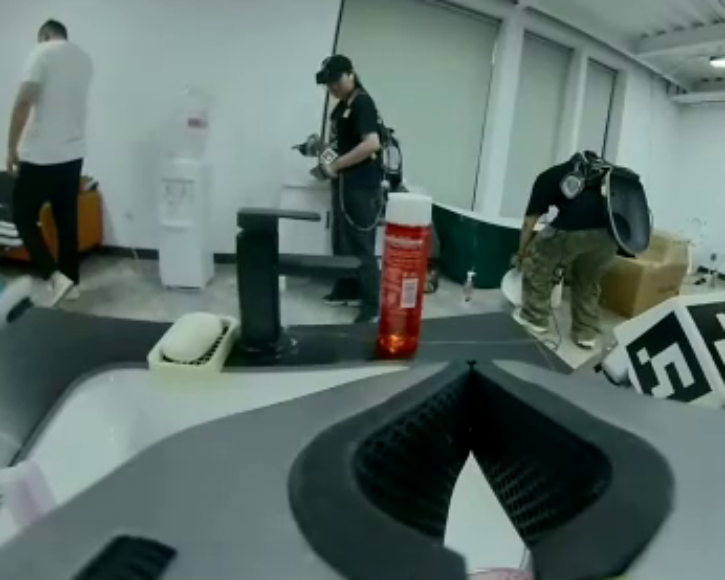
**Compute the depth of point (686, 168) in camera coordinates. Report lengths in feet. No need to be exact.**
9 feet

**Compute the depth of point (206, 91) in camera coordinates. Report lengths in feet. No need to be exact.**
7 feet

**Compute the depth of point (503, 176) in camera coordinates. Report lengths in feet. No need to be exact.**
9 feet

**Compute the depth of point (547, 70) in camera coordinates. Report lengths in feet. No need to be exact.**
8 feet

